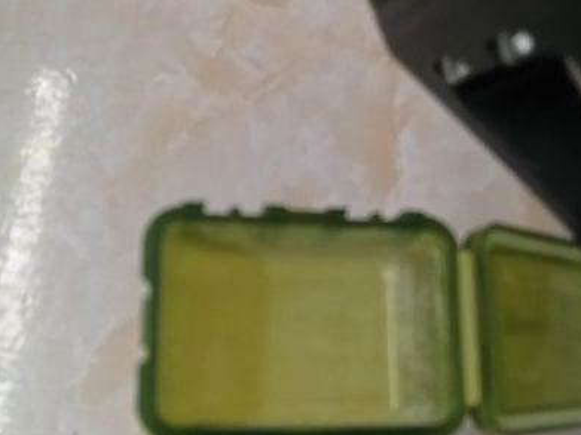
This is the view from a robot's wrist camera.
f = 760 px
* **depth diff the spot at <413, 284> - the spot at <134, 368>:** -12.9 centimetres
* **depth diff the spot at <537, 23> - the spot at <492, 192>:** -16.6 centimetres
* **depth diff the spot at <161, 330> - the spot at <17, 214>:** -14.7 centimetres
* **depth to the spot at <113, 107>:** 24.2 centimetres
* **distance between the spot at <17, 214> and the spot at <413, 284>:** 17.3 centimetres
